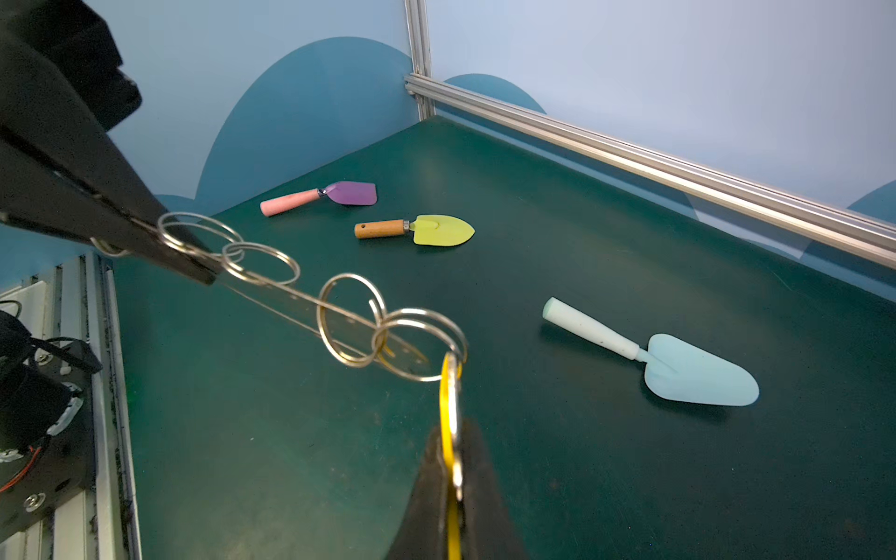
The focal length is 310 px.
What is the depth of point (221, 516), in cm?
27.1
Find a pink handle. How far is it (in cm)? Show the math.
Pixel: (278, 205)
Edge pixels: (261, 210), (318, 191)
Size in pixels = sqrt((318 - 261)^2 + (210 - 191)^2) = 60 px
Real size: about 10.3 cm
Depth = focal length * real size / size in pixels = 310 * 10.3 / 60 = 53.2 cm
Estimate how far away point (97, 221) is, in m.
0.107
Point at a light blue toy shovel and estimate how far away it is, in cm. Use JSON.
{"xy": [689, 376], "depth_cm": 31.4}
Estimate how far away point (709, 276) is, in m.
0.409
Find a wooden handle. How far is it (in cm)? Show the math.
Pixel: (390, 228)
Edge pixels: (355, 232), (404, 227)
Size in pixels = sqrt((404 - 355)^2 + (232 - 227)^2) = 49 px
Real size: about 7.8 cm
Depth = focal length * real size / size in pixels = 310 * 7.8 / 49 = 49.3 cm
